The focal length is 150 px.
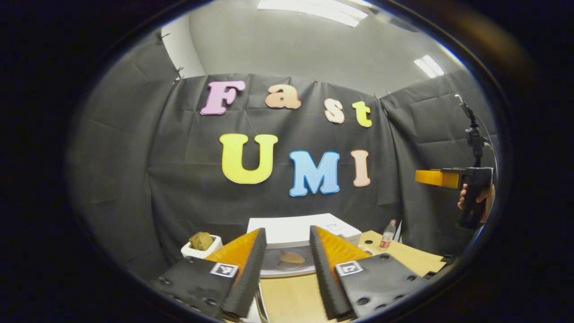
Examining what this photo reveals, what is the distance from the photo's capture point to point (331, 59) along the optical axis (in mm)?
1506

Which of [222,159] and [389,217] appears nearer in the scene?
[222,159]

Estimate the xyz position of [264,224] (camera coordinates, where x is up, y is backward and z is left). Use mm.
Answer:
(-296, -569, 95)

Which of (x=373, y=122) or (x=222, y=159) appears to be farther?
(x=373, y=122)

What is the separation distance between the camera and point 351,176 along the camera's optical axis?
3.138 ft

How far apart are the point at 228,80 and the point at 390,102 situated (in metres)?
1.513

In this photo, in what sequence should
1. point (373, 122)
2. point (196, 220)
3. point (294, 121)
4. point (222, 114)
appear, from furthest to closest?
1. point (373, 122)
2. point (294, 121)
3. point (222, 114)
4. point (196, 220)

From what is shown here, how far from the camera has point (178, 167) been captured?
65.8 centimetres

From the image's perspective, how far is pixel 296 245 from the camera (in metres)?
0.409

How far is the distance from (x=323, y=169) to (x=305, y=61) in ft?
6.426

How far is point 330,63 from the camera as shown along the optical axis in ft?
5.228

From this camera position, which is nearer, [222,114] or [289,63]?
[222,114]

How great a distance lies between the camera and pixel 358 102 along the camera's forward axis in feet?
3.607

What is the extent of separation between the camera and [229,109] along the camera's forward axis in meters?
0.826

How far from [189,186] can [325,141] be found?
921 millimetres

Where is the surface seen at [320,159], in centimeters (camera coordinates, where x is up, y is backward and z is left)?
(3.2, -92.7, -23.0)

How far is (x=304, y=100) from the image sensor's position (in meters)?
0.979

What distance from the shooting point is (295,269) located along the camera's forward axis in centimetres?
47.6

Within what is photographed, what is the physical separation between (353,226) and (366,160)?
23.15 inches

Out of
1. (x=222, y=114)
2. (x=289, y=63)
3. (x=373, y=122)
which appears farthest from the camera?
(x=289, y=63)

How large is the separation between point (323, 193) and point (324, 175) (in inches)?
5.43

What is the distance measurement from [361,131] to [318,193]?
2.268ft

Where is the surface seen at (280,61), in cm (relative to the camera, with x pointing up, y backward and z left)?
(180.3, -167.9, 8.8)
